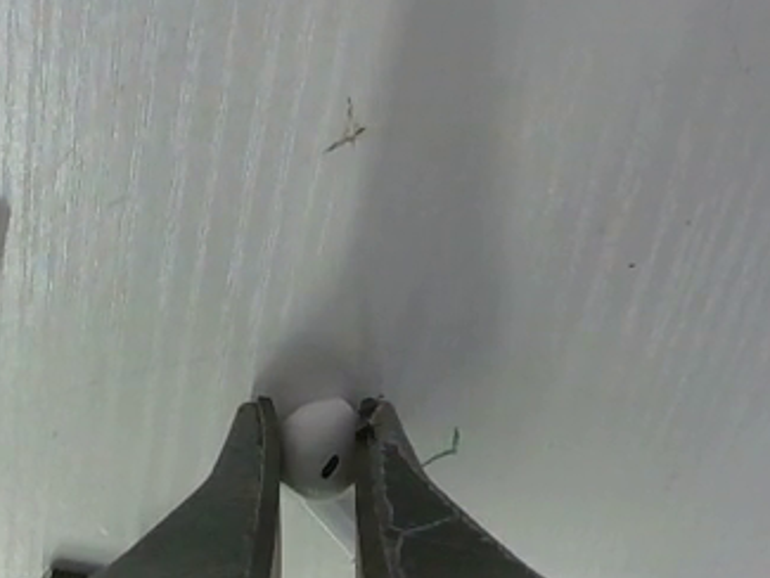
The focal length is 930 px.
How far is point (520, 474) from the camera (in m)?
0.16
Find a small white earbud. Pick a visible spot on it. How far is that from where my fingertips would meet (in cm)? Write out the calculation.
Where the fingertips would meet: pixel (325, 420), depth ≈ 14.9 cm
Small white earbud: pixel (323, 425), depth ≈ 14.9 cm
Ahead = object depth - fingertip depth = 14.9 - 14.9 = 0.0 cm
Right of the fingertips ≈ 0.0 cm
Down from the fingertips ≈ 0.1 cm
Distance = √(ahead² + right² + down²) = √(0.0² + 0.0² + 0.1²) = 0.1 cm
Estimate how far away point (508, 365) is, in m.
0.15
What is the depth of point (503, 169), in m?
0.13
